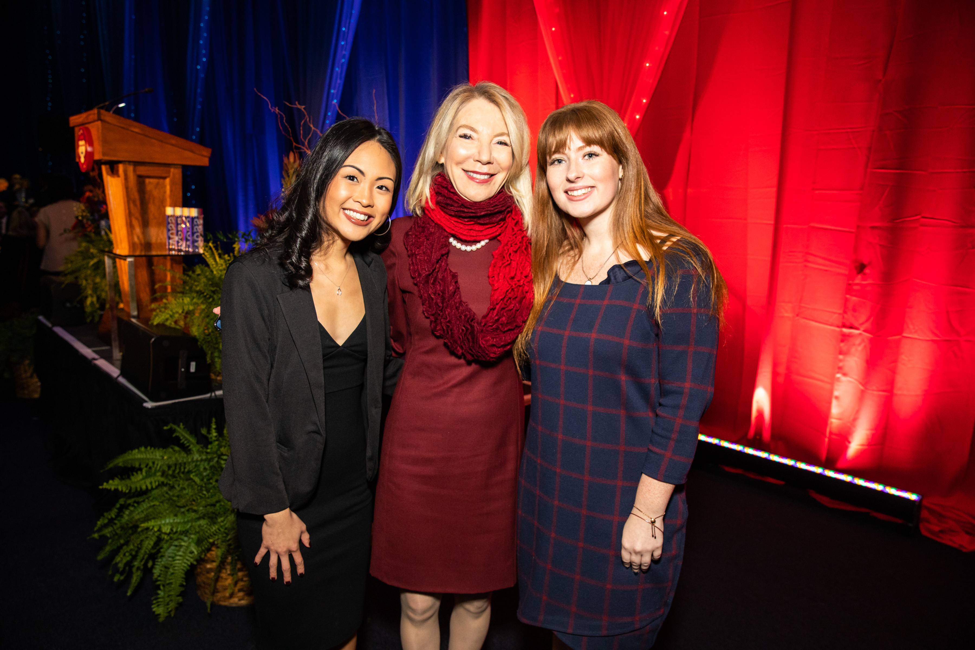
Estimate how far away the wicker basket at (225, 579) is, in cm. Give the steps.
Endpoints: (215, 544), (215, 603)
Real span ~ 23.5 cm
Apparent span = 603 - 544 = 59 px
Focal length ~ 600 px
Distance = focal length * real span / apparent span = 600 * 23.5 / 59 = 239.0 cm
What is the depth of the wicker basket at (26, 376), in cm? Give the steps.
Endpoints: (24, 359), (30, 398)
Real span ~ 32.8 cm
Apparent span = sqrt((30 - 24)**2 + (398 - 359)**2) = 39 px
Distance = focal length * real span / apparent span = 600 * 32.8 / 39 = 504.6 cm
